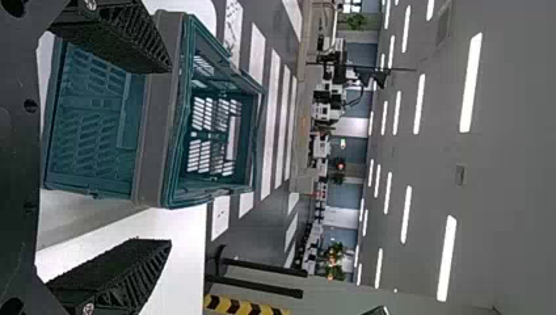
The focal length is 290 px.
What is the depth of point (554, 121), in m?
2.24
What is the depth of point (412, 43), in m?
7.12
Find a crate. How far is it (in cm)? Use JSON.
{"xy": [150, 134], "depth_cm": 27.8}
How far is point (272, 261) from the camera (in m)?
5.56
